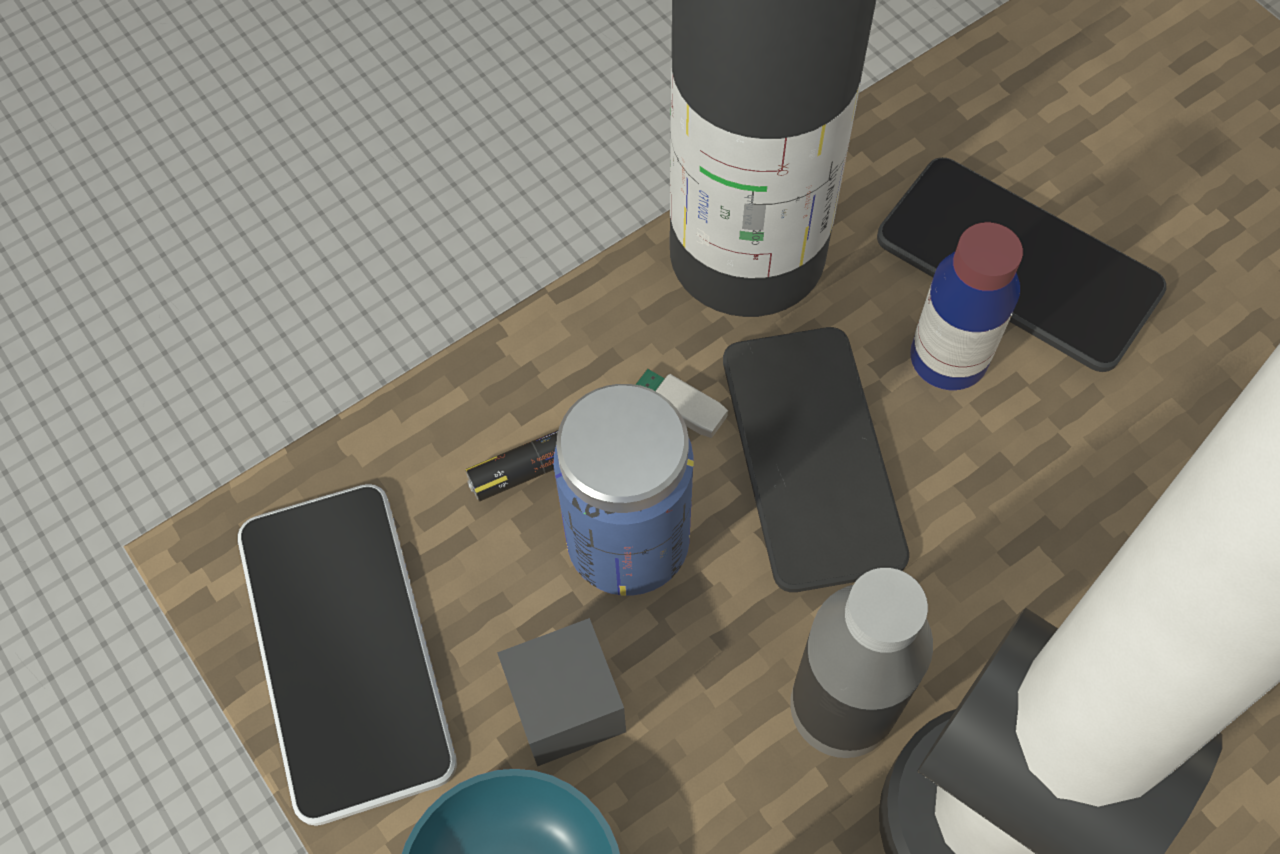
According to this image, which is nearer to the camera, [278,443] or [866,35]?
[866,35]

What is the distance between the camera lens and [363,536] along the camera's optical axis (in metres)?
0.695

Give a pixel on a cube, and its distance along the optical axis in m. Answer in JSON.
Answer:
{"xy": [563, 691], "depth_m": 0.621}

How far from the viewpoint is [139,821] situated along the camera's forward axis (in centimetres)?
155.1

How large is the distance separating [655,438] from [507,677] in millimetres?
130

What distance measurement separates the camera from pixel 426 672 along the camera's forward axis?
2.178ft

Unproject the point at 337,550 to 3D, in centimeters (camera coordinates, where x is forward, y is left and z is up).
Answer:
(69.2, 15.1, -6.2)

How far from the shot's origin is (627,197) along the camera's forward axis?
75.45 inches

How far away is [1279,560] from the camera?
1.087ft

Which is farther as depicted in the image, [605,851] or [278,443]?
[278,443]

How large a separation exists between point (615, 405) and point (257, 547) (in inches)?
8.44

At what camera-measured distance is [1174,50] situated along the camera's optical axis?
83.6 cm

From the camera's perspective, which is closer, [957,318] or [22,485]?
[957,318]

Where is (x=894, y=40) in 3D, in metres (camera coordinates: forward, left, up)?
(2.034, -0.374, 0.568)

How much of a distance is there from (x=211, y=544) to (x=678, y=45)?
0.340 metres

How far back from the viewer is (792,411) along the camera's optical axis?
72.3cm

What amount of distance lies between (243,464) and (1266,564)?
1.552m

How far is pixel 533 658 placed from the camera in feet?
2.061
